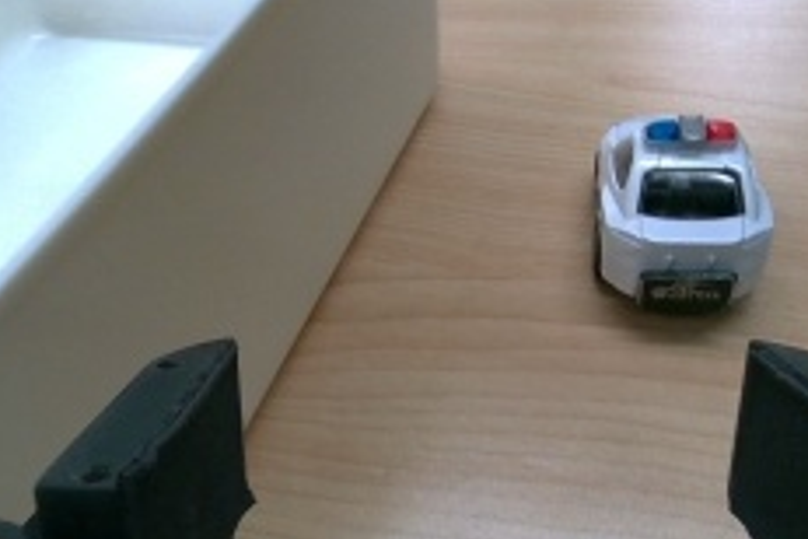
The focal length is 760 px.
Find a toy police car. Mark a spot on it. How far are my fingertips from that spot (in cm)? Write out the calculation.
Where the fingertips would meet: at (481, 404), depth ≈ 11.2 cm
Toy police car: at (683, 204), depth ≈ 17.9 cm
Forward = object depth − fingertip depth = 17.9 − 11.2 = 6.7 cm
Right of the fingertips ≈ 5.3 cm
Down from the fingertips ≈ -4.2 cm
Distance = √(forward² + right² + down²) = √(6.7² + 5.3² + (-4.2)²) = 9.5 cm
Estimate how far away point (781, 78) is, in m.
0.246
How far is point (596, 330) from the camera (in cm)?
19.5
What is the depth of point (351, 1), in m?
0.177
